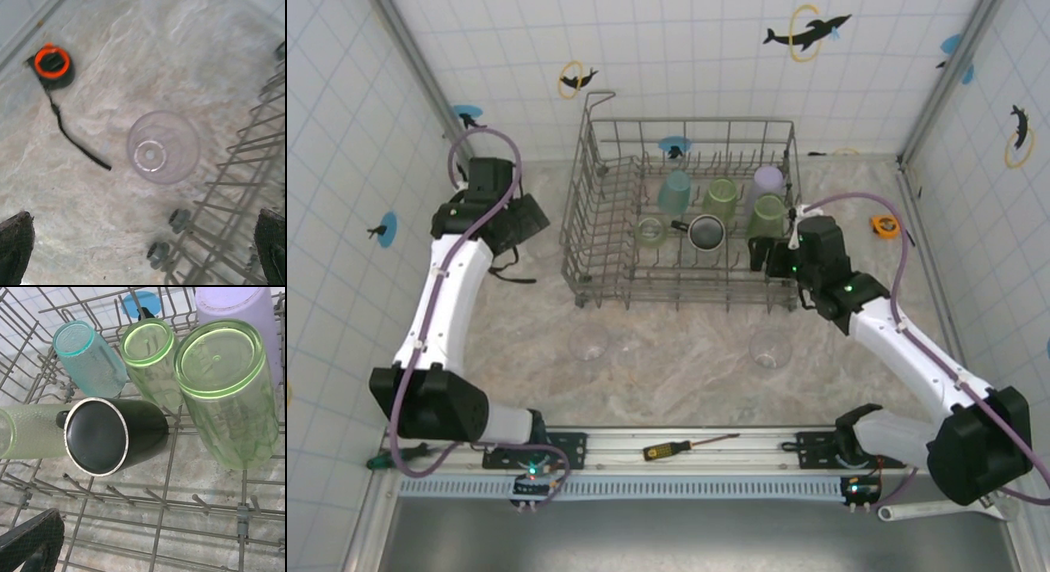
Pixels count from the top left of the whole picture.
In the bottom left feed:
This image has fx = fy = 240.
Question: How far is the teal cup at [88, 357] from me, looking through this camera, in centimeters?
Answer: 29.7 centimeters

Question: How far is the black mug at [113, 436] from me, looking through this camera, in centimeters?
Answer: 23.1 centimeters

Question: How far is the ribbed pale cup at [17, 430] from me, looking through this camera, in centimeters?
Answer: 25.9 centimeters

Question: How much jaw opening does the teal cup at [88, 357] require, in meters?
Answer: 0.066 meters

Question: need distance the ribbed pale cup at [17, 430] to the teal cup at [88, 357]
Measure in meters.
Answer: 0.119 meters

